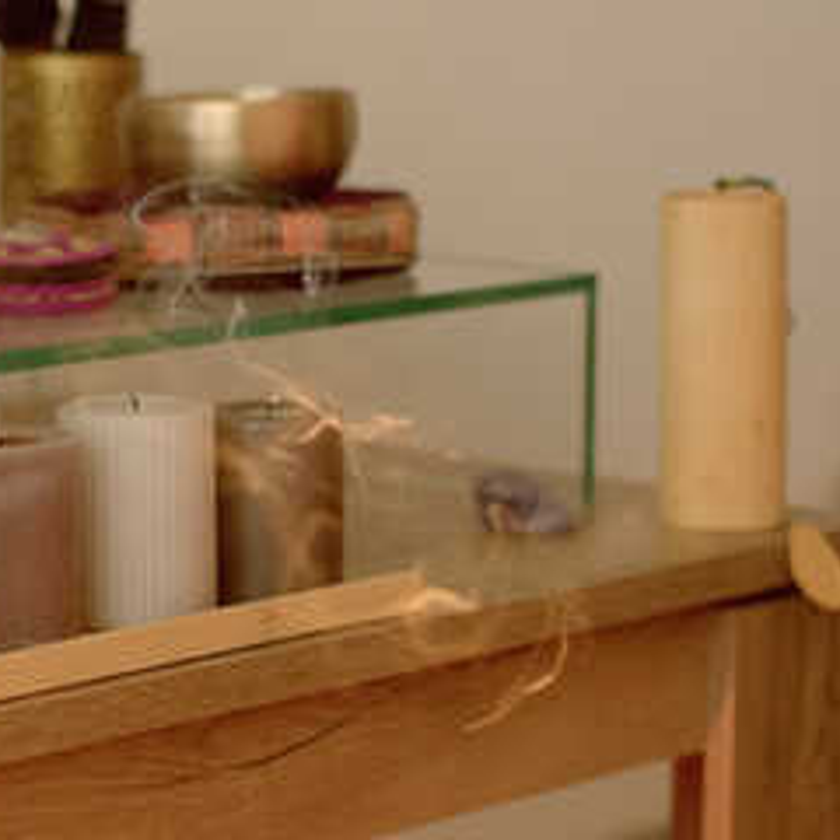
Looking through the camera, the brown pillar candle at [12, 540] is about 1.61 metres away.
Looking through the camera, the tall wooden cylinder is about 1.92 metres away.
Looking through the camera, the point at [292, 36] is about 2.52 metres away.
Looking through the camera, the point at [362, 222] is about 2.01 metres away.
